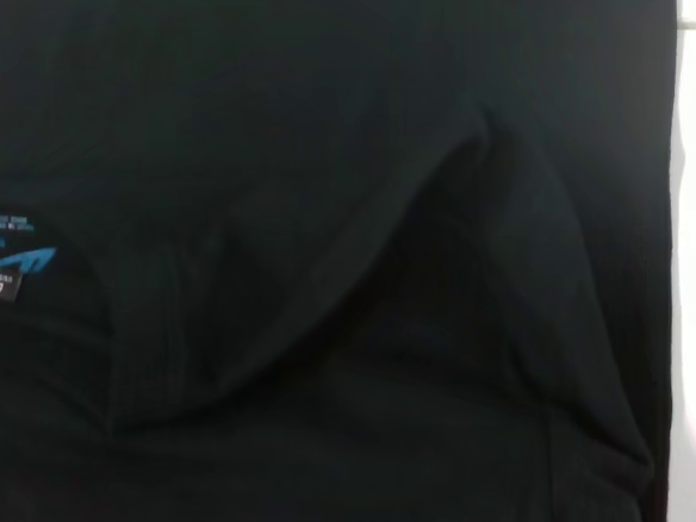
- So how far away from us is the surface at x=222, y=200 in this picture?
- 297 mm
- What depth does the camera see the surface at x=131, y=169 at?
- 318 mm
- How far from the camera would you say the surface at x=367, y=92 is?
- 305 mm
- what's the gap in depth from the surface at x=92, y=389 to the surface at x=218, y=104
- 57 mm
